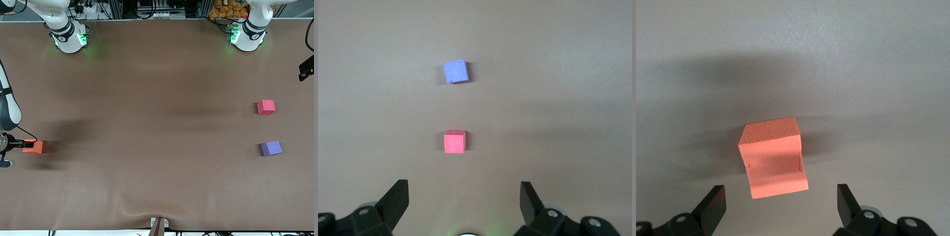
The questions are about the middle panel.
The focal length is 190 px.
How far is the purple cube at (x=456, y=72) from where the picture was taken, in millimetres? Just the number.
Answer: 545
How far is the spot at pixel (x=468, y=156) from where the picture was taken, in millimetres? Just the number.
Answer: 651
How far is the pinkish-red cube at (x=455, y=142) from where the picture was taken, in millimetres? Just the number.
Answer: 585
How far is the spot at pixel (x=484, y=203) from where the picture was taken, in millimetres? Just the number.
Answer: 683
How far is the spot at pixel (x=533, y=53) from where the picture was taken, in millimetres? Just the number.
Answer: 579
